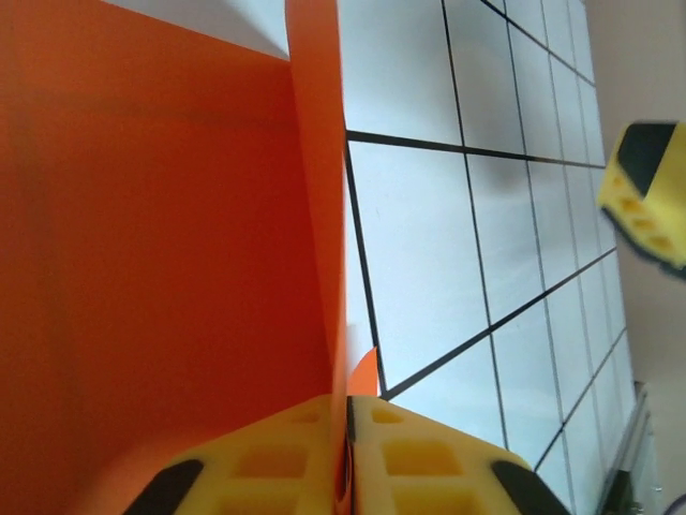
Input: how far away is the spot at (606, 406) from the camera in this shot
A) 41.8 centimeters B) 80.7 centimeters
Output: A)
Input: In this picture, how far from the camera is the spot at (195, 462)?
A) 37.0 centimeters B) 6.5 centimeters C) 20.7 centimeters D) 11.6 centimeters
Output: B)
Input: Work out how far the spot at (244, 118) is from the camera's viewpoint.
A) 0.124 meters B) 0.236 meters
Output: A)
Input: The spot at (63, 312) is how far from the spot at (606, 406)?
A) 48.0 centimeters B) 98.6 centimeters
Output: A)
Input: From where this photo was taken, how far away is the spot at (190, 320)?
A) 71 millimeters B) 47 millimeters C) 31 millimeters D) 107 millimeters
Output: D)
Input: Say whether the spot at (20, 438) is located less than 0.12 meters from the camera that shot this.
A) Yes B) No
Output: A)
